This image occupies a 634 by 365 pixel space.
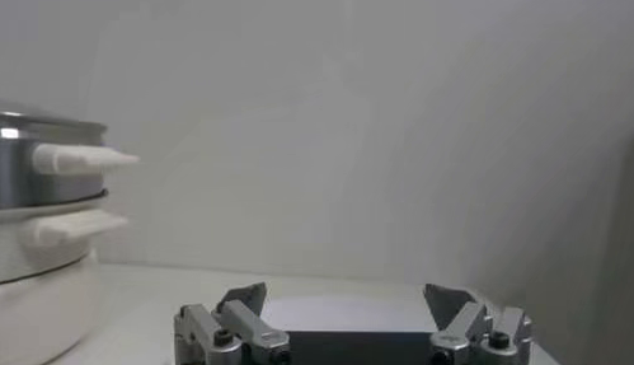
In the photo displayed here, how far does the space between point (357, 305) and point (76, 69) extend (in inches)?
22.56

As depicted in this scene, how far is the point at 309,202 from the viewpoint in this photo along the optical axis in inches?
27.33

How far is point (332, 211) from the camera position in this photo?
2.282 feet

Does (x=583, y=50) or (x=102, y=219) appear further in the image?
(x=583, y=50)

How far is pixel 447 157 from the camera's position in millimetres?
689

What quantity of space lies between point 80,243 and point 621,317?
858 millimetres

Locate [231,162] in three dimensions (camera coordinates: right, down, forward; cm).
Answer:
(-13.9, -3.3, 68.8)

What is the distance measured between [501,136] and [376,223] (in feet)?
0.828

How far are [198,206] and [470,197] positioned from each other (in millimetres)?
456

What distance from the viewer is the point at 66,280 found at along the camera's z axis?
388 mm

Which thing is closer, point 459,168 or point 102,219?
point 102,219

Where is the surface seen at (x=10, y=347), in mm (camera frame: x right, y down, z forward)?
(-249, 135, 339)

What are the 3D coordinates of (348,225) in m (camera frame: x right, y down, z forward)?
(0.054, 0.073, 0.698)

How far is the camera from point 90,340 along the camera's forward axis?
43.5 cm

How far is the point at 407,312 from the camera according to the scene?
1.706 feet

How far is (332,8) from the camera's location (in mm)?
665

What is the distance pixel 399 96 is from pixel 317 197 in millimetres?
214

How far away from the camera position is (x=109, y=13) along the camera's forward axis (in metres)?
0.669

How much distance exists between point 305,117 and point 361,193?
155 mm

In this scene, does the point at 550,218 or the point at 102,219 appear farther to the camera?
the point at 550,218

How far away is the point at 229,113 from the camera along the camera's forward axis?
0.681 meters
